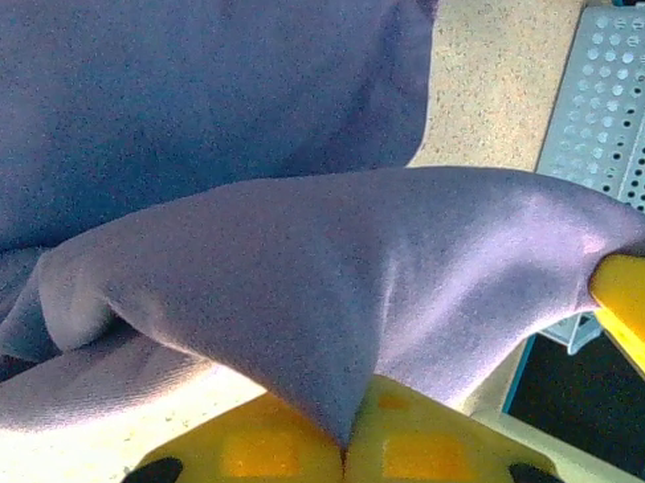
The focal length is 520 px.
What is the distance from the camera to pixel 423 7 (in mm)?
275

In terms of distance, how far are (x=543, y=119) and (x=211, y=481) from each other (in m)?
0.503

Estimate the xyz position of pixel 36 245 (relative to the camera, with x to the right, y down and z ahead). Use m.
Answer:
(-0.091, 0.001, 0.166)

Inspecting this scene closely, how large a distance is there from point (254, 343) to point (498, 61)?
1.189 feet

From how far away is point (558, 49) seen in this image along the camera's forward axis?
18.13 inches

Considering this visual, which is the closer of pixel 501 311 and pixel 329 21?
pixel 501 311

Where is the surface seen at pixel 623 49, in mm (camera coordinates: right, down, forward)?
(272, -174, 448)

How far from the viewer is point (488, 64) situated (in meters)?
0.367

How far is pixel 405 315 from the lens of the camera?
0.115m

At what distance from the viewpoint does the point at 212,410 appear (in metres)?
0.263

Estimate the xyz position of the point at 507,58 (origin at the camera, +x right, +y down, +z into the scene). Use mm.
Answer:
(144, -142, 388)

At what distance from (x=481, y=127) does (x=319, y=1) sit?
0.682 feet

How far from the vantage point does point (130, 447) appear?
0.232 m

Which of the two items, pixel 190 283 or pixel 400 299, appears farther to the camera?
pixel 400 299

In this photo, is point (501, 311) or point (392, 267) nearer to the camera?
point (392, 267)

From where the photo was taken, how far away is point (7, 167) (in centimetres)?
15.4

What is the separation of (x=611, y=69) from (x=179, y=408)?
1.501ft

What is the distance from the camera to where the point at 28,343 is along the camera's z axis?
0.142 metres

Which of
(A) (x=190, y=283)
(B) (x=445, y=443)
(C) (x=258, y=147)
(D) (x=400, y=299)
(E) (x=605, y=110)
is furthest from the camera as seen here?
(E) (x=605, y=110)

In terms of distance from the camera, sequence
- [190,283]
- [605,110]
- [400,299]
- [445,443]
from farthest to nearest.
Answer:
[605,110], [400,299], [190,283], [445,443]

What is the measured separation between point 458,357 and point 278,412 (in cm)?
7.5

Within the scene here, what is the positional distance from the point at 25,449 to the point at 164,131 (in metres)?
0.127

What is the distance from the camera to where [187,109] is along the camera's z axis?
189 mm
